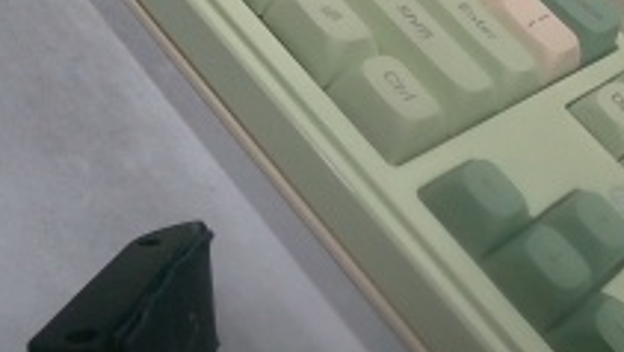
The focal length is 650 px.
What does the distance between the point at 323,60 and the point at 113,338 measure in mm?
88

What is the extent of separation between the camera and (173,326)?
0.08 metres

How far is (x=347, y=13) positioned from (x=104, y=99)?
0.187ft

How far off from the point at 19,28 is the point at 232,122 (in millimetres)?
51

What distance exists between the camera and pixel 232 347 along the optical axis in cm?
12.1

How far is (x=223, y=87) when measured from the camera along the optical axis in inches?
5.89

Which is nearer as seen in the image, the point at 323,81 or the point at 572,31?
the point at 323,81

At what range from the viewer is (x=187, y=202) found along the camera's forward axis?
139 mm

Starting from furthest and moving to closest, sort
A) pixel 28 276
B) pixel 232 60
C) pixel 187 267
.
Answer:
pixel 232 60
pixel 28 276
pixel 187 267

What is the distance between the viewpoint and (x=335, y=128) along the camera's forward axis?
0.445 feet

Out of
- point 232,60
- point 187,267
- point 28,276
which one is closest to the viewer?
point 187,267

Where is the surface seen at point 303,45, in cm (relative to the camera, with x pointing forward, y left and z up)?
(14.4, 0.1, 2.8)

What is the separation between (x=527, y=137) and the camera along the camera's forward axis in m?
0.15

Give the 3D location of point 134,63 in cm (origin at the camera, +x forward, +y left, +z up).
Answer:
(15.8, 4.1, 2.6)

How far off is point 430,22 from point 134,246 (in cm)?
9.6

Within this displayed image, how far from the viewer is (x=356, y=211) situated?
0.13 m

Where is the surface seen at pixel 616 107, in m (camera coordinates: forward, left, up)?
(0.158, -0.077, 0.017)

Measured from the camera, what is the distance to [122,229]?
13.0cm

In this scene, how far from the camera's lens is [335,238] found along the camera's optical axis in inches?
5.40

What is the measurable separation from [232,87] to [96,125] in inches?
1.18

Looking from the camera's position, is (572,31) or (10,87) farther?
(572,31)

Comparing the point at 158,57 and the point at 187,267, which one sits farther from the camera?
the point at 158,57

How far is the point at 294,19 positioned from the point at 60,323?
0.305 feet
